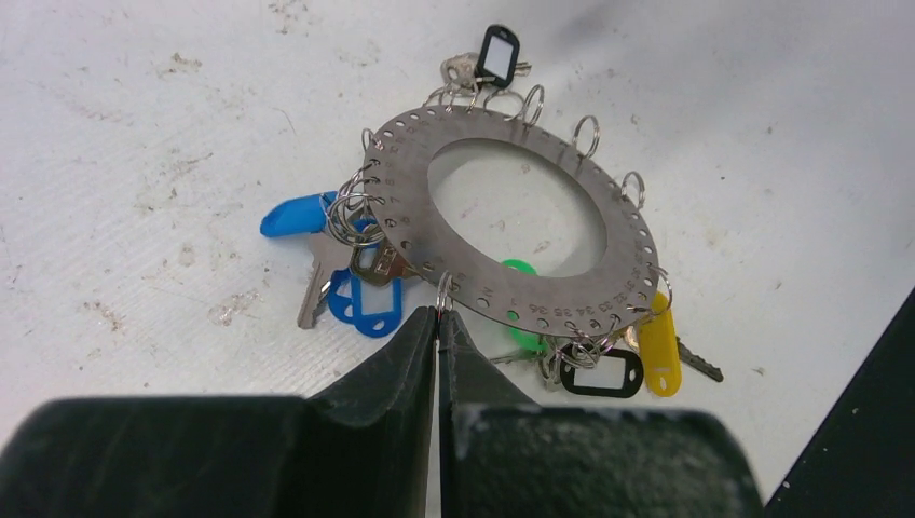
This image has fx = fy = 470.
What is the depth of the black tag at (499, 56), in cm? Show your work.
Real size ≈ 2.1 cm
Edge pixels: (481, 52), (516, 61)
Apparent size = √((516 - 481)² + (61 - 52)²) = 36 px
Depth = focal length × real size / apparent size = 470 × 2.1 / 36 = 27.4 cm
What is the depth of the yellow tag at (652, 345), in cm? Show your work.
Real size ≈ 1.6 cm
Edge pixels: (640, 348), (676, 342)
Apparent size = √((676 - 640)² + (348 - 342)²) = 36 px
Depth = focal length × real size / apparent size = 470 × 1.6 / 36 = 20.9 cm
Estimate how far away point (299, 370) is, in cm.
20.0
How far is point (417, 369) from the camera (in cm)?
9.4
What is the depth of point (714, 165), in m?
0.269
